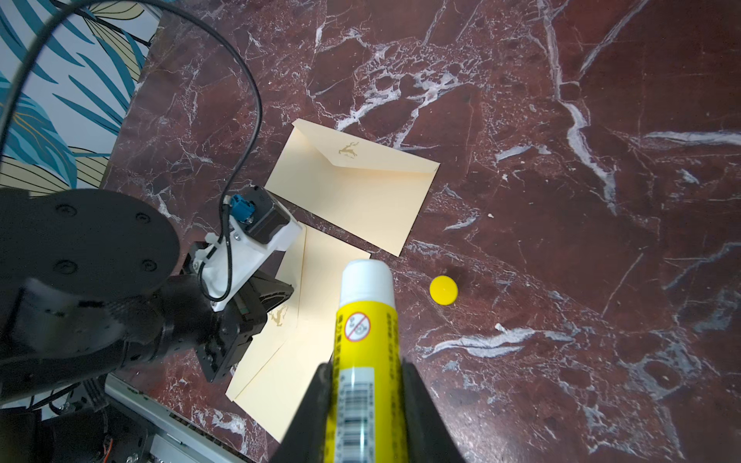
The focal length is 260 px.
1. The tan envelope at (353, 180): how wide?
10.7 centimetres
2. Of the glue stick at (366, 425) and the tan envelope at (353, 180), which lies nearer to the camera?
The glue stick
